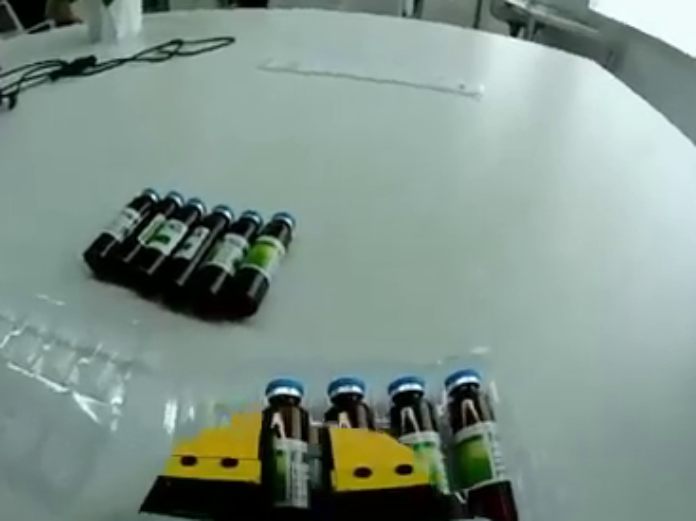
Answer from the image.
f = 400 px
What's the camera's distance to the surface at (222,14)? Answer: 86 cm
Compute the depth of the bottle at (289,448) in camera coordinates. Answer: 11 cm
How far does the surface at (361,419) lie from the point of view of this shot? Answer: 13 cm
